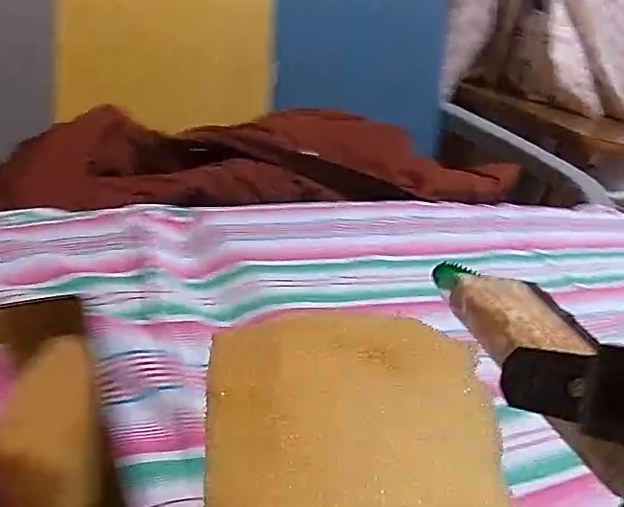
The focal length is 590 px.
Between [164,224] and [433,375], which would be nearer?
[433,375]

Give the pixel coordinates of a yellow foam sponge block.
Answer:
(354, 473)

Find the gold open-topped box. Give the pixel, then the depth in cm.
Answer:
(57, 320), 26.5 cm

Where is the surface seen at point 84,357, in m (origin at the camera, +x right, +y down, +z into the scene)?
(-0.090, 0.038, 0.218)

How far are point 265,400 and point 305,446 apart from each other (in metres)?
0.012

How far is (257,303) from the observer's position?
37.2 centimetres

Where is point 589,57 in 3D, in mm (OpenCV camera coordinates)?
(672, -524, 1311)

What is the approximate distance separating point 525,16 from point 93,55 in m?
1.005

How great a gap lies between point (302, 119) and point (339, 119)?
0.157 feet

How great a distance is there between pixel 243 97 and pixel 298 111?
0.973 feet

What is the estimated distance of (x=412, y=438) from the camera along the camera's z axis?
0.293 feet

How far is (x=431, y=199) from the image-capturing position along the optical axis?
641 millimetres

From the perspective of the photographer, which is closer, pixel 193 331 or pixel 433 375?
pixel 433 375

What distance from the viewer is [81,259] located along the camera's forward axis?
0.402 meters

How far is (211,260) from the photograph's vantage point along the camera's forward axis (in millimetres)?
431

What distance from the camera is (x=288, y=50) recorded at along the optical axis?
1022 millimetres

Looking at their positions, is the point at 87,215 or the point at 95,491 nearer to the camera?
the point at 95,491

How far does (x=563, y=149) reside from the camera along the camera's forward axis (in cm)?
113.2

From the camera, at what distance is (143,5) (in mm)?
910
